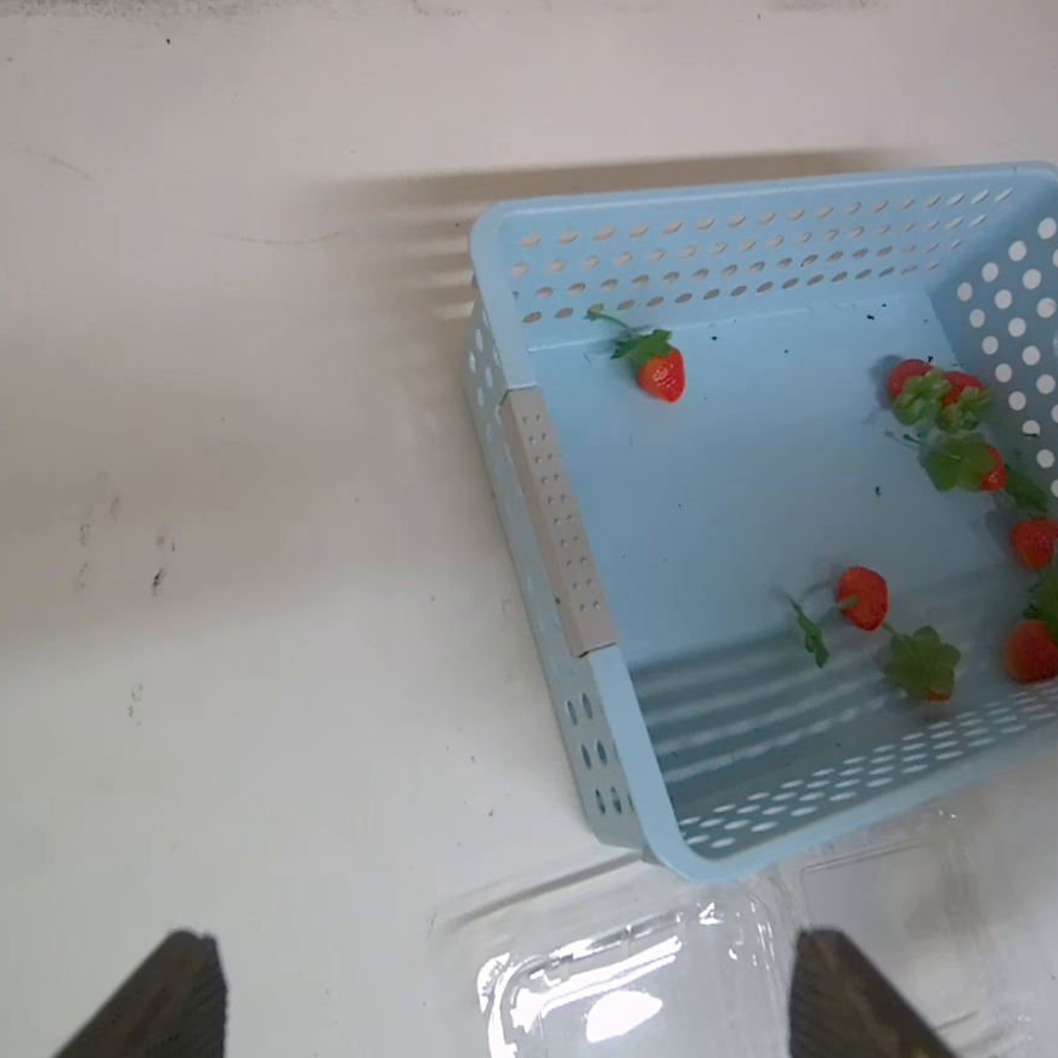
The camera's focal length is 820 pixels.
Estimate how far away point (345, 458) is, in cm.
32.3
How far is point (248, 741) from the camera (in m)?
0.280
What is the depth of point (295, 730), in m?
0.285
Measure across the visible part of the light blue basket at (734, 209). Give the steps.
Real size ≈ 21.5 cm
Edge pixels: (743, 186), (967, 785)
Apparent size = √((967 - 743)² + (785 - 186)²) = 640 px
